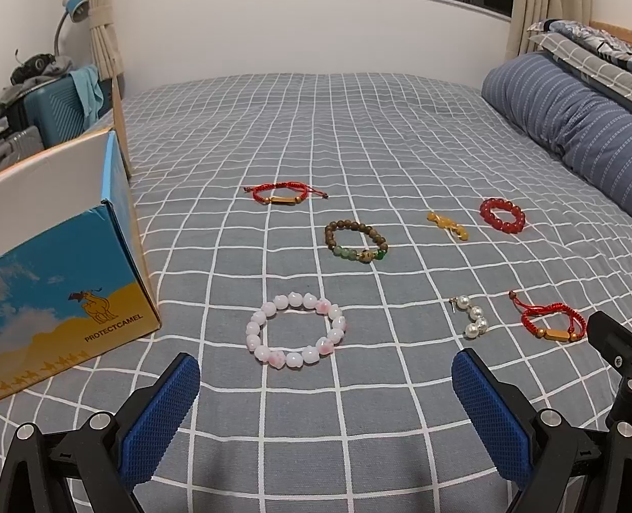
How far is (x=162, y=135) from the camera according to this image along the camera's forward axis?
691 mm

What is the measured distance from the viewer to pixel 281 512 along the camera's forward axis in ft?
0.41

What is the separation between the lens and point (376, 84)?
950 millimetres

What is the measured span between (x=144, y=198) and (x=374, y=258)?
1.083 feet

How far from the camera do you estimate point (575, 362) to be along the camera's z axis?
0.18 meters

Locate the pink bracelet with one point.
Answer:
(295,336)

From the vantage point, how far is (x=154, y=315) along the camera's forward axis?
218 mm

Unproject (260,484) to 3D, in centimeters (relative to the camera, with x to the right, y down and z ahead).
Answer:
(-3.2, 12.7, 13.8)

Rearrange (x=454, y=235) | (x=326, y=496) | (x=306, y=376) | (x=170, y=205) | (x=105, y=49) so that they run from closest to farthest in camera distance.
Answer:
(x=326, y=496)
(x=306, y=376)
(x=454, y=235)
(x=170, y=205)
(x=105, y=49)

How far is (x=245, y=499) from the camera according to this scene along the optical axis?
131 millimetres

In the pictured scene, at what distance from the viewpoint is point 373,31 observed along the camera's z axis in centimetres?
96.6

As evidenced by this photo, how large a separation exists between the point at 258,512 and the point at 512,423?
0.466 ft

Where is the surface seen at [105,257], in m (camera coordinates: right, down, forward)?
(-0.136, -0.001, 0.168)

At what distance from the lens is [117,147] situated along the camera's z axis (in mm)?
300

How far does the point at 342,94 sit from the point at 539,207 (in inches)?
28.60

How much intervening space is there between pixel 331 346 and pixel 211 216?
0.22 meters

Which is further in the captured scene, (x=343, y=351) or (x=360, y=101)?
(x=360, y=101)

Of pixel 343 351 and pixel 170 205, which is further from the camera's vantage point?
pixel 170 205
